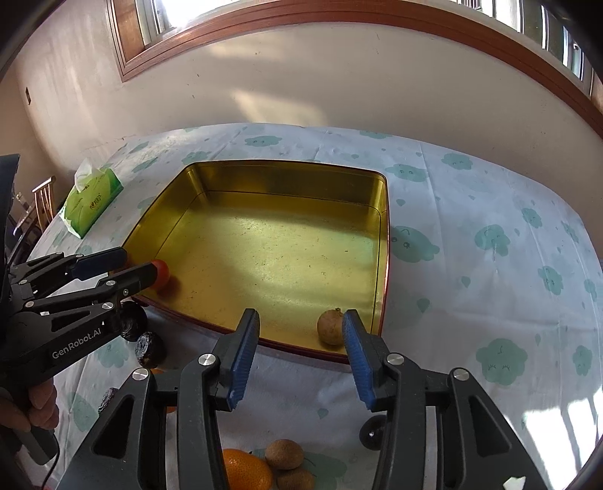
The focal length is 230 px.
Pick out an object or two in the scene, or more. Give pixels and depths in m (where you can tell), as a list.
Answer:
- gold tin tray [286, 185]: 0.255 m
- green tissue pack [92, 202]
- small brown fruit [330, 327]: 0.160 m
- red tomato [161, 272]: 0.195 m

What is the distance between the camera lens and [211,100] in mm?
508

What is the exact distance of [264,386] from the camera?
151 millimetres

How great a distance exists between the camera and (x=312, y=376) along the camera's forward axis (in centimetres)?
15.3

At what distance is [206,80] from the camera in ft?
1.496

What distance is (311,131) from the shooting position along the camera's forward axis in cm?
37.3

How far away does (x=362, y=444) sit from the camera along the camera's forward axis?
11.4cm

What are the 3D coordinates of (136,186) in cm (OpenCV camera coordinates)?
(-30.7, -13.1, 34.1)

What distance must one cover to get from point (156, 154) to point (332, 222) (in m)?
0.440

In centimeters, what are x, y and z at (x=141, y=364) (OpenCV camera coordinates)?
(-13.1, 9.0, 14.3)

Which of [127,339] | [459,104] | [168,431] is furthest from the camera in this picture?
[459,104]

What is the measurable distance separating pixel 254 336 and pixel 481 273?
0.223 meters

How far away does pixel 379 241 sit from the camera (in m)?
0.219

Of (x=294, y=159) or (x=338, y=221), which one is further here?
(x=294, y=159)

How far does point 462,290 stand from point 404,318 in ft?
0.226

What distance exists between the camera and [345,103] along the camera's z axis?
430mm

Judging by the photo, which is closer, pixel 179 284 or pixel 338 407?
pixel 338 407

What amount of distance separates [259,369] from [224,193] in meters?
0.220
